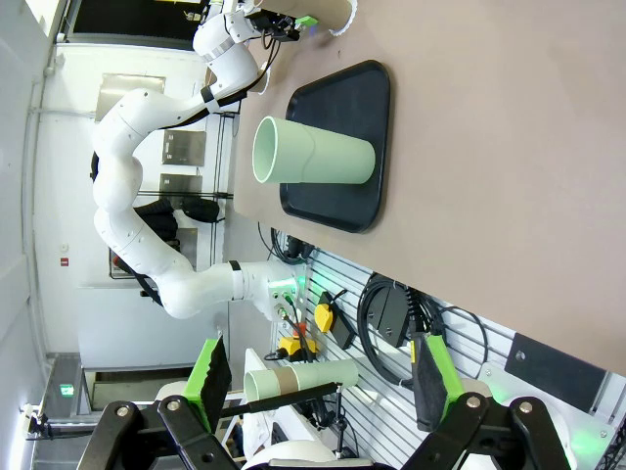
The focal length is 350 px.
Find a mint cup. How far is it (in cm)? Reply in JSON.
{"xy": [315, 163], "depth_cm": 44.7}
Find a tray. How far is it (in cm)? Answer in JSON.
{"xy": [364, 108], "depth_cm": 51.3}
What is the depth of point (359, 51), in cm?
51.8
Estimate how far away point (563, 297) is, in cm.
25.8
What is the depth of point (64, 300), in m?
3.580
